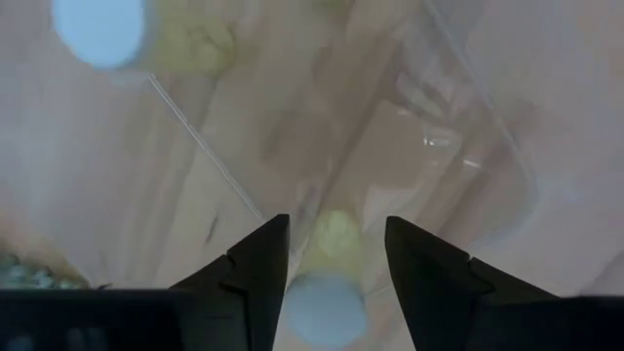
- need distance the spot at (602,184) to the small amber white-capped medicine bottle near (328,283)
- 0.138 metres
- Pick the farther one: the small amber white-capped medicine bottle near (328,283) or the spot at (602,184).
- the spot at (602,184)
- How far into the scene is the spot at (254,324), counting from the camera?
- 0.066 metres
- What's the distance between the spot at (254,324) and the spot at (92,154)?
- 0.149 metres
